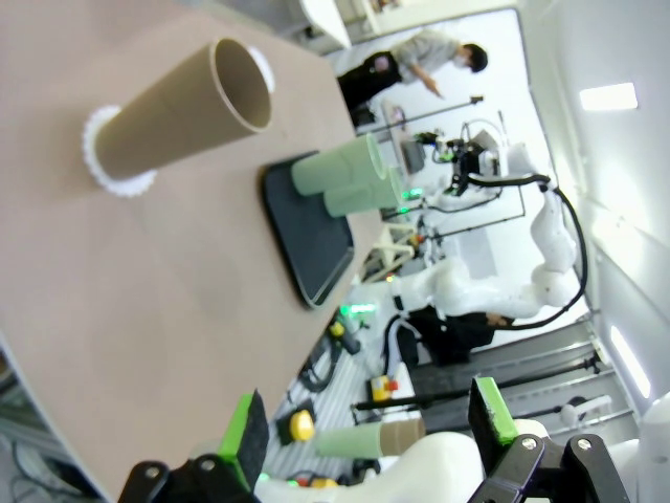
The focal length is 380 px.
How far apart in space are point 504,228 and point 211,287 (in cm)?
313.1

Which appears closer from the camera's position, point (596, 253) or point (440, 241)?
point (440, 241)

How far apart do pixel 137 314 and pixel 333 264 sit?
1.666ft

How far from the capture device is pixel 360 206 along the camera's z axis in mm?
803

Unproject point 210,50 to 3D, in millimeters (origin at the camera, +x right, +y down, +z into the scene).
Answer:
(-89, -148, 235)

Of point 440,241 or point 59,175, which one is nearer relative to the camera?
point 59,175

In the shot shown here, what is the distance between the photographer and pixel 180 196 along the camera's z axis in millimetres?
410

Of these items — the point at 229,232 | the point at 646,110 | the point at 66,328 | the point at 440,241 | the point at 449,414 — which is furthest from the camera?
the point at 449,414

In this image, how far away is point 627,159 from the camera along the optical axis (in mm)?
2494

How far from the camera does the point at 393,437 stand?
2.576ft

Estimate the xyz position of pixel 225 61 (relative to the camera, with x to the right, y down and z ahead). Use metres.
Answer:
(-0.095, -0.169, 0.291)

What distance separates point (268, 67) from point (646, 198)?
124.69 inches

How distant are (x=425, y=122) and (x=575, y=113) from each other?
1.611 meters

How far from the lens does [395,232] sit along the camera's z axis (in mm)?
2667

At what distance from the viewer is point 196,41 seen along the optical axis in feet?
1.582

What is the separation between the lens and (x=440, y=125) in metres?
3.417

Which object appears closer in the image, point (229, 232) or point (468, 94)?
point (229, 232)

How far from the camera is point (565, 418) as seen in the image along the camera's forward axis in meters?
1.347

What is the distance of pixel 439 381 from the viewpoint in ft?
12.453

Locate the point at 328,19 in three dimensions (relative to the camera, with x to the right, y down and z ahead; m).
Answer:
(-0.030, -0.972, 1.350)

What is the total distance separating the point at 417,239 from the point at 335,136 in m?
1.757

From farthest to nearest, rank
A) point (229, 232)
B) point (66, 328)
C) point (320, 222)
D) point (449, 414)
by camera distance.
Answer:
point (449, 414) → point (320, 222) → point (229, 232) → point (66, 328)

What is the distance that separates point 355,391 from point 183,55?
101.3 centimetres
